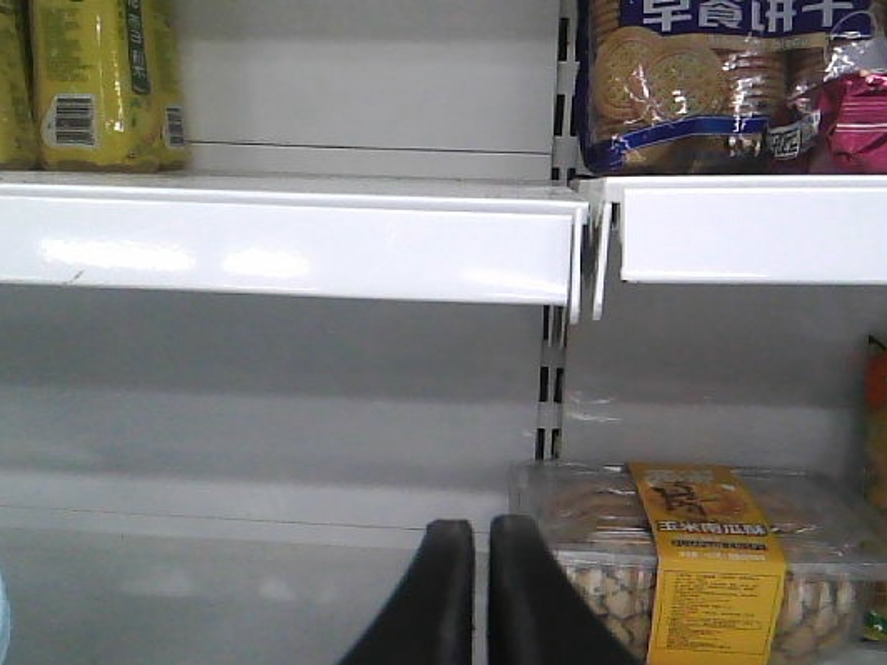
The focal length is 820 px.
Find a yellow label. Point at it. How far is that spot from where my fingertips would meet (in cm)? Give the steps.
Where the fingertips would meet: pixel (479, 576), depth ≈ 12.0 cm
Yellow label: pixel (719, 587), depth ≈ 48.3 cm
Ahead = object depth − fingertip depth = 48.3 − 12.0 = 36.3 cm
Right of the fingertips ≈ 14.0 cm
Down from the fingertips ≈ 9.7 cm
Distance = √(ahead² + right² + down²) = √(36.3² + 14.0² + 9.7²) = 40.1 cm
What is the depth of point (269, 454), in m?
0.66
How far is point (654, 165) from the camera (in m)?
0.48
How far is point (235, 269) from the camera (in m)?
0.26
